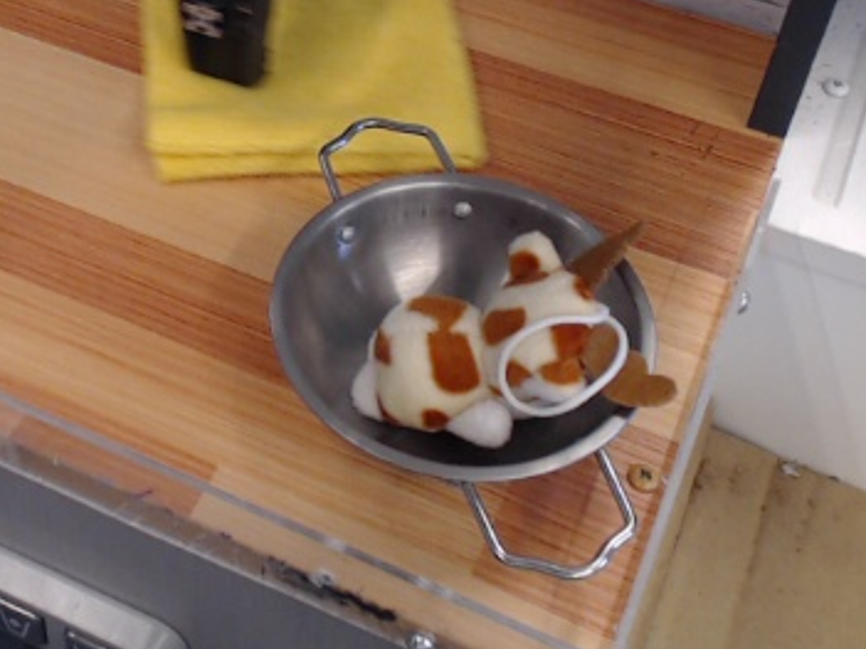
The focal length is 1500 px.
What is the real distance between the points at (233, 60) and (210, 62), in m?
0.008
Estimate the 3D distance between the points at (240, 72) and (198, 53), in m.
0.017
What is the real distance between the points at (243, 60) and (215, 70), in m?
0.019
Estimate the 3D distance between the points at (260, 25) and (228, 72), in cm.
3.2
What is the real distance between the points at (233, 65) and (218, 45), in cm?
0.8
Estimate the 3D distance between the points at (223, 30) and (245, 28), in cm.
1.8
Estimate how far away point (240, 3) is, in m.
0.457
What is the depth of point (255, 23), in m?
0.461
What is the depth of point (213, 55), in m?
0.488
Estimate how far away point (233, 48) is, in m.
0.483
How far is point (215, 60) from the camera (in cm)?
48.9
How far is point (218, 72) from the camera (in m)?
0.492
